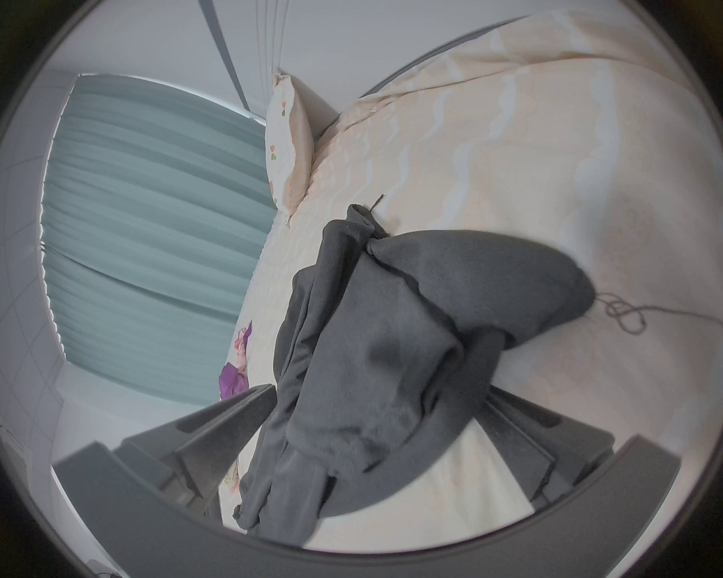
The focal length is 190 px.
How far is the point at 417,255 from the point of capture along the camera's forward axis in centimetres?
9.6

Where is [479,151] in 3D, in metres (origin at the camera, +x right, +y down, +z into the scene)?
(0.078, -0.090, 0.098)

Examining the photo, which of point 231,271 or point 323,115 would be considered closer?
point 323,115

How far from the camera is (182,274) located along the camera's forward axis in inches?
49.03

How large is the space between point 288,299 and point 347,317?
9.13 inches

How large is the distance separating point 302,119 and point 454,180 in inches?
22.04

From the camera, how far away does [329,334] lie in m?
0.131

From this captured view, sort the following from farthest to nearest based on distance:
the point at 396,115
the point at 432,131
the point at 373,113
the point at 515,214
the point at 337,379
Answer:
the point at 373,113 → the point at 396,115 → the point at 432,131 → the point at 337,379 → the point at 515,214

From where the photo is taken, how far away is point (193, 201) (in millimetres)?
1061

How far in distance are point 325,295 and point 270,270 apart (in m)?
0.496

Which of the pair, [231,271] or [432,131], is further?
[231,271]

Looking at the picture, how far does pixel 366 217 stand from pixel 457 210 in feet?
0.292

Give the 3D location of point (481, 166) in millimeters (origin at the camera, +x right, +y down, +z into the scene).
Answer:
(74, -76, 95)

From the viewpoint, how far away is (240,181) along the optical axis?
3.820 feet

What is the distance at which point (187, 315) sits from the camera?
136.1 cm

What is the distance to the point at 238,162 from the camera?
109.7 cm

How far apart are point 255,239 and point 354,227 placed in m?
1.563

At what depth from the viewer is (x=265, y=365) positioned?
0.344m

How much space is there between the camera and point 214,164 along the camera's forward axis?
1.020m

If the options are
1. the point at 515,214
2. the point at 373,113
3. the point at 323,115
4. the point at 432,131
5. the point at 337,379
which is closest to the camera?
the point at 515,214

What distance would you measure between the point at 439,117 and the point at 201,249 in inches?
67.61

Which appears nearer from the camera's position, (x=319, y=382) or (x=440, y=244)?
(x=440, y=244)

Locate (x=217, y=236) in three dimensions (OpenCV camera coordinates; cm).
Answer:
(-109.9, -40.5, 125.7)
